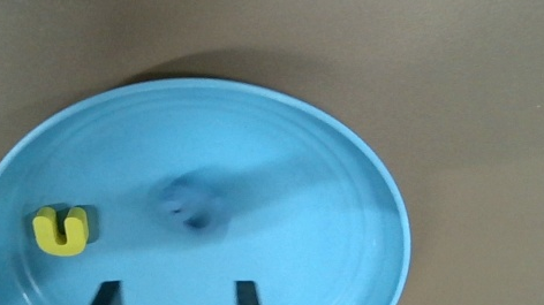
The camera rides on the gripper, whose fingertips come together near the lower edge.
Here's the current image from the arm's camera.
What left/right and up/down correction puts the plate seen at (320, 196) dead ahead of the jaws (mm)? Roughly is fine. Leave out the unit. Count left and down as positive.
[-64, -28]
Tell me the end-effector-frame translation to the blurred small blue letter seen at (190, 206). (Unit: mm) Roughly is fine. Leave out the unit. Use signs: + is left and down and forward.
[-3, -23, 49]
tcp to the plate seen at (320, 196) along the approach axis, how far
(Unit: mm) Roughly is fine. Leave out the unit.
47
